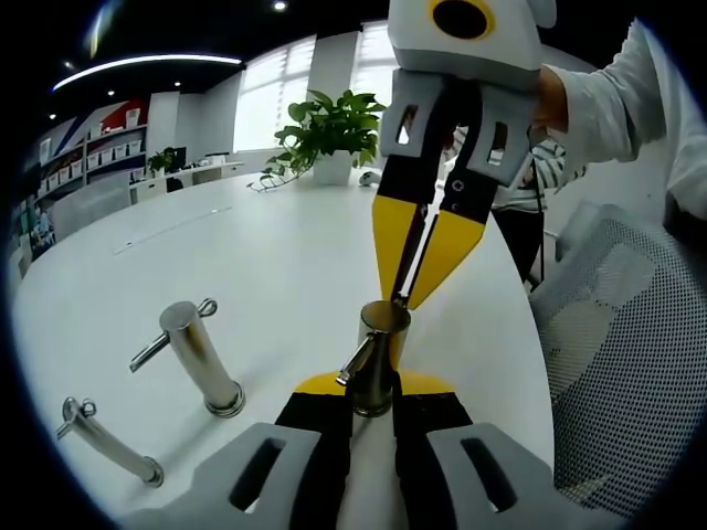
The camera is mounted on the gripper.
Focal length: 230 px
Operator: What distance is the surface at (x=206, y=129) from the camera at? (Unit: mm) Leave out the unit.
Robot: 3373
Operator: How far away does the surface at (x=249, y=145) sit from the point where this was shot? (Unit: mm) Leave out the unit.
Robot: 3135
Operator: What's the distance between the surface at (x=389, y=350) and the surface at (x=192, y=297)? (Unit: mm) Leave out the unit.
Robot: 195
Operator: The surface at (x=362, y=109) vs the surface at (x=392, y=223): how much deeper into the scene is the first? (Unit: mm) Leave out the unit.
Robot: 568
